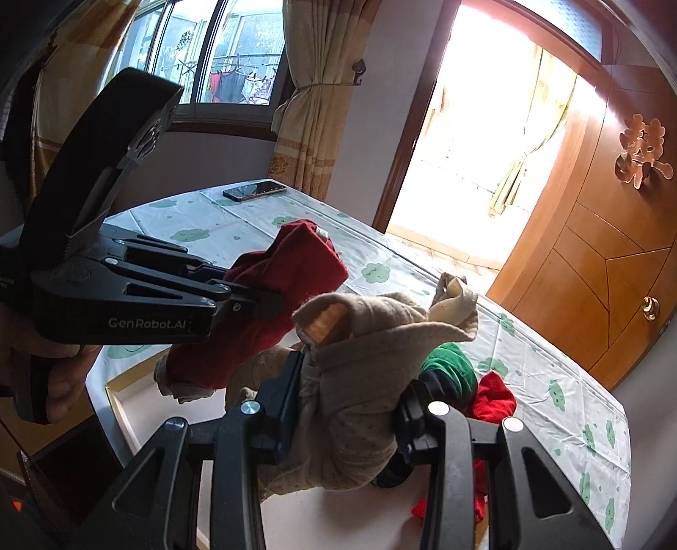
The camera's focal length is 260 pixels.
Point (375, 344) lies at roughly 0.09 m from the camera.
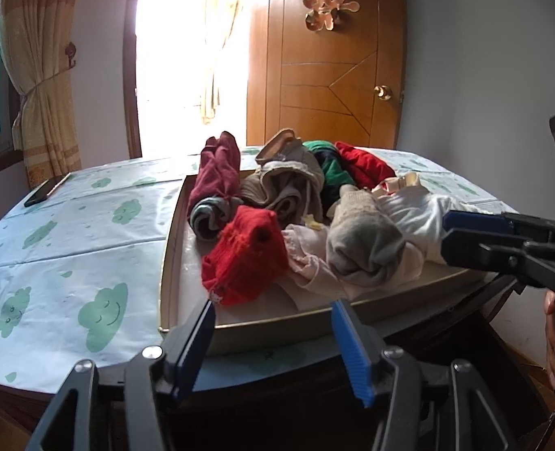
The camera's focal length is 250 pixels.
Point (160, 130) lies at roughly 2.37 m from the camera.
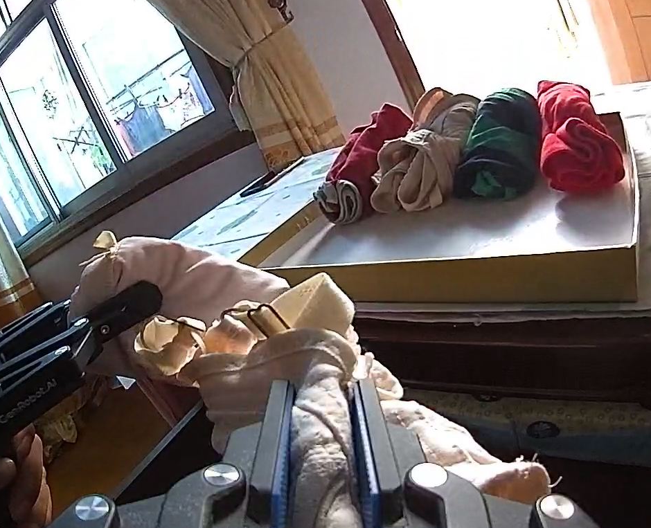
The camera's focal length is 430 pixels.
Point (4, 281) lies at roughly 1.57 m from the camera.
